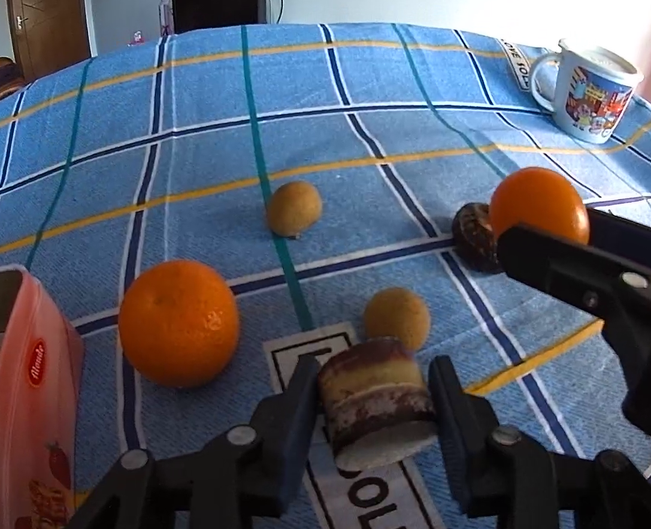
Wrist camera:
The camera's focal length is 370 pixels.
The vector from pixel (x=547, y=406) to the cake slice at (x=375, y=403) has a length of 83 mm.
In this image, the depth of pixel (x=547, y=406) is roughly 119 mm.
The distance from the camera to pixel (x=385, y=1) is 1027 mm.
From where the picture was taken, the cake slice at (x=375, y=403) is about 90 mm away.
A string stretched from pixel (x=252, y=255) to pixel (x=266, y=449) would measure 110 mm.
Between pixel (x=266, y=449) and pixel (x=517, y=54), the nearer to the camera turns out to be pixel (x=266, y=449).
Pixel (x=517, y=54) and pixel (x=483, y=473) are 451 mm apart.
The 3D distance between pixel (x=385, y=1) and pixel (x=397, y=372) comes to 1338 mm.
